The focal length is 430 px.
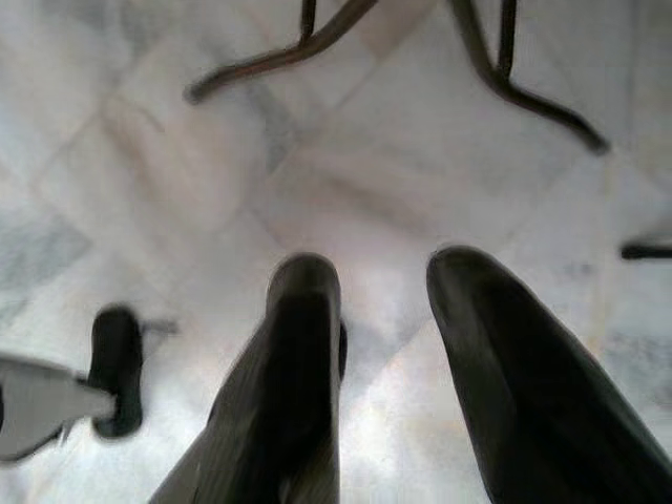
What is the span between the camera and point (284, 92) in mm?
638

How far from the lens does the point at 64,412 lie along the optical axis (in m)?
0.453

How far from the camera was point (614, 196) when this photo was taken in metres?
0.623

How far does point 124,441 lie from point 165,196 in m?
0.366

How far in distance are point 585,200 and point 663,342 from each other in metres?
0.235

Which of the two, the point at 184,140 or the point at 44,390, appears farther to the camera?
the point at 184,140

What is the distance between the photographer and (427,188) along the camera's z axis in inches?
24.76

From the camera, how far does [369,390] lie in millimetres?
622

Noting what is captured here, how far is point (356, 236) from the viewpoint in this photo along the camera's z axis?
24.88 inches

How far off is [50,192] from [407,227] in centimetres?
54.3

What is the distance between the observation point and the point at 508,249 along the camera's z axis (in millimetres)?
626

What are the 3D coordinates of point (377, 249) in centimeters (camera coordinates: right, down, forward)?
(6.2, 0.3, 63.0)

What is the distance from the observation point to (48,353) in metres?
0.634

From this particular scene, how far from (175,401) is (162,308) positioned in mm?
138

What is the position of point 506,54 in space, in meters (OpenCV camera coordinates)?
(0.249, -0.281, 0.616)

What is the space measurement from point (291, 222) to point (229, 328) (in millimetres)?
182

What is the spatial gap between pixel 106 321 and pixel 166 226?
0.535 ft

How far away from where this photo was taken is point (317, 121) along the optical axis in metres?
0.636

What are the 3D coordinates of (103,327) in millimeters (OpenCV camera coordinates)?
(-337, 116, 618)

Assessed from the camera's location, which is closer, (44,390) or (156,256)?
(44,390)
